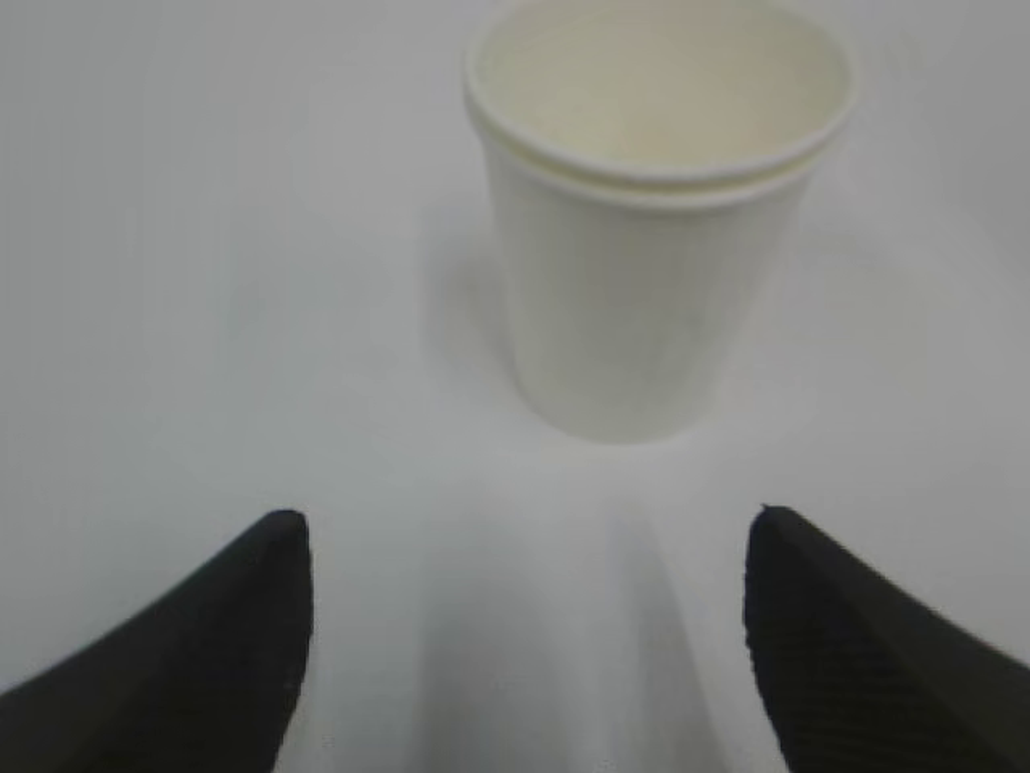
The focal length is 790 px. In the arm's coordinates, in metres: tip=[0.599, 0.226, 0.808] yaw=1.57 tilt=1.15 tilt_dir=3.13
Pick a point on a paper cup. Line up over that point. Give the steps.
Paper cup: pixel (657, 218)
Where the gripper would land: (522, 706)
Offset right in the picture: about 0.020 m
Offset up in the picture: about 0.044 m
Picture right, in the arm's axes = (cos(yaw), sin(yaw)) = (cos(1.57), sin(1.57)) = (0.001, 1.000)
Picture up, in the arm's axes = (-sin(yaw), cos(yaw)) = (-1.000, 0.001)
Move = offset right * picture right + offset up * picture up = 0.020 * (0.001, 1.000) + 0.044 * (-1.000, 0.001) = (-0.044, 0.020) m
New position = tip + move = (0.599, 0.226) + (-0.044, 0.020) = (0.555, 0.246) m
Distance to move = sqrt((-0.044)^2 + 0.020^2) = 0.048 m
Lined up to begin with (within 0.02 m)? 0.048 >= 0.02, so no
